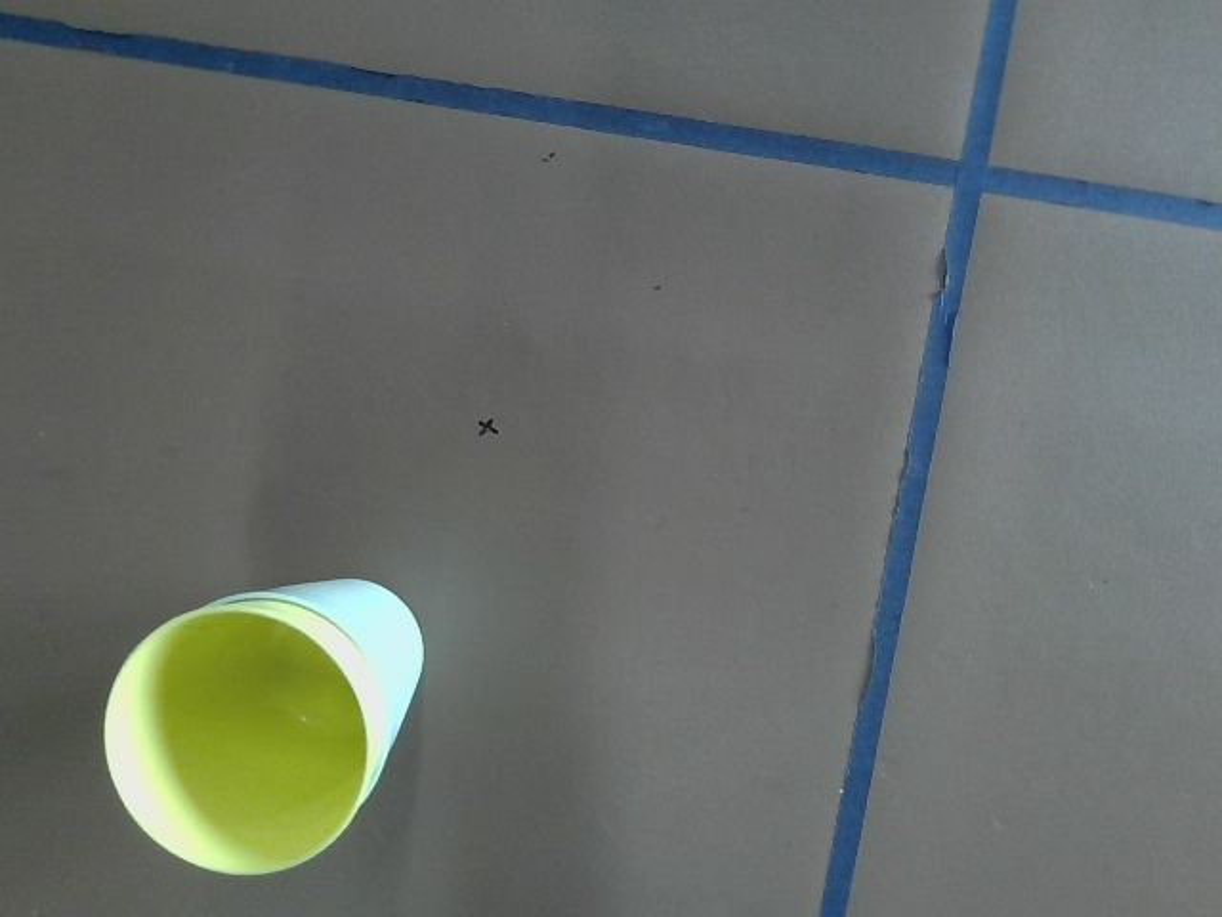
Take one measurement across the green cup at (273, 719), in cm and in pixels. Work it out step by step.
Actual size ≈ 7.7 cm
Opposite edges: (129, 658), (382, 765)
Size in pixels = √((382 - 129)² + (765 - 658)²) = 275 px
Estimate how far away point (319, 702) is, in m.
0.337
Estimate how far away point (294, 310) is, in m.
0.342
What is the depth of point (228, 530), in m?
0.347
